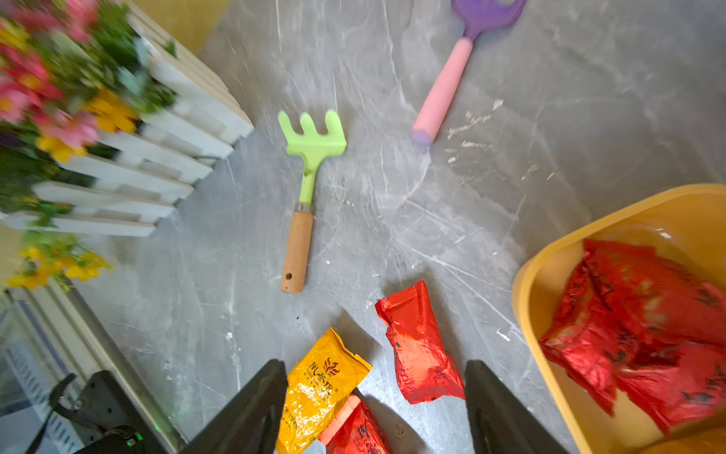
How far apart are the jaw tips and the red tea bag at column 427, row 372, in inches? 5.8 in.
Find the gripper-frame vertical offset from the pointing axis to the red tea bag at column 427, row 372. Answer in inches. Down by 4.5 in.
